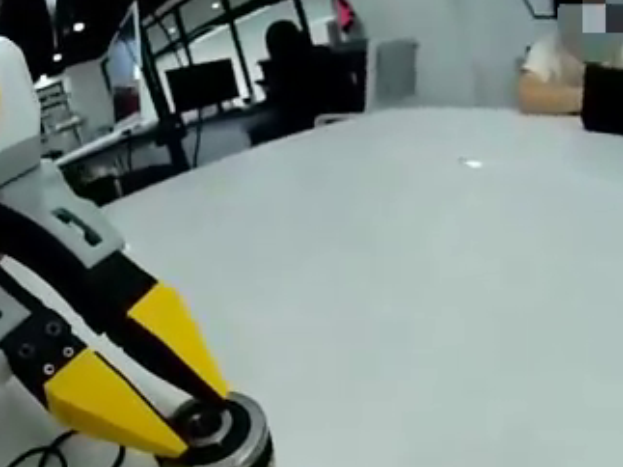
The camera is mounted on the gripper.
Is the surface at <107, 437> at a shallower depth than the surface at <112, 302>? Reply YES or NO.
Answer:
YES
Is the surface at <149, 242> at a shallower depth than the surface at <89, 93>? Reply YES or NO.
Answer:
YES
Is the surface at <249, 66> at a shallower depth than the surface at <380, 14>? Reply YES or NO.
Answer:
NO
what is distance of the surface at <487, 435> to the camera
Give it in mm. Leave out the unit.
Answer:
127
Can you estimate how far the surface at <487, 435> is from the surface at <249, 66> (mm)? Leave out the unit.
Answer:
4255
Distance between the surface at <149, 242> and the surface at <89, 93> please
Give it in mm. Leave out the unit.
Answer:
4761
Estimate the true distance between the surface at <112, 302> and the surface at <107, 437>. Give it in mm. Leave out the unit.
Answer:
47
